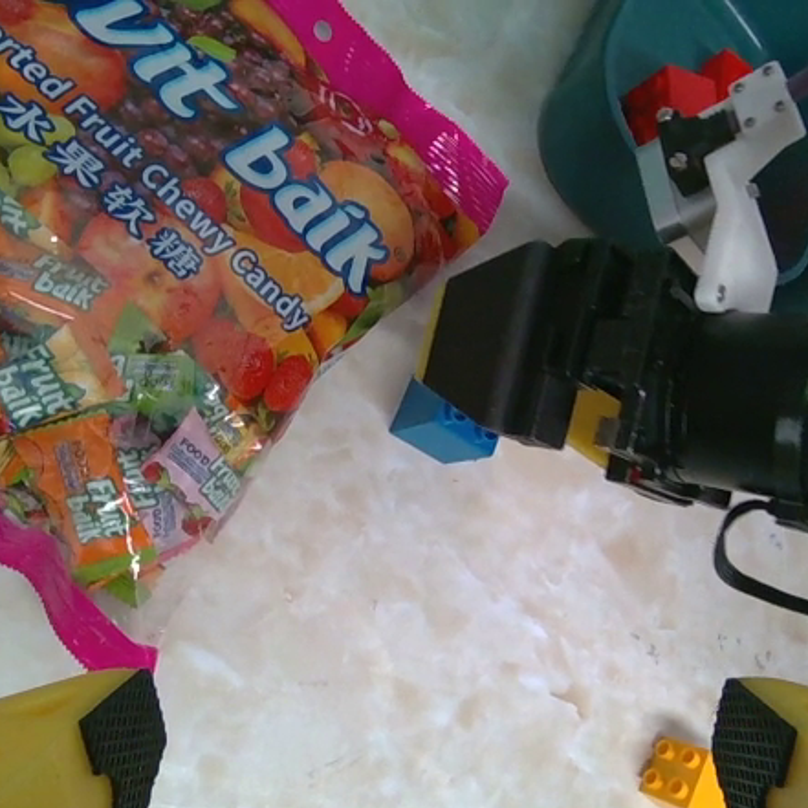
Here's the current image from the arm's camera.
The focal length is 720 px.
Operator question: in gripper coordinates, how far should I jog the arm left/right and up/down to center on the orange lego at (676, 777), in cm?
Right: 12.1 cm, down: 23.6 cm.
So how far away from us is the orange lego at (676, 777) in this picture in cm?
36.0 cm.
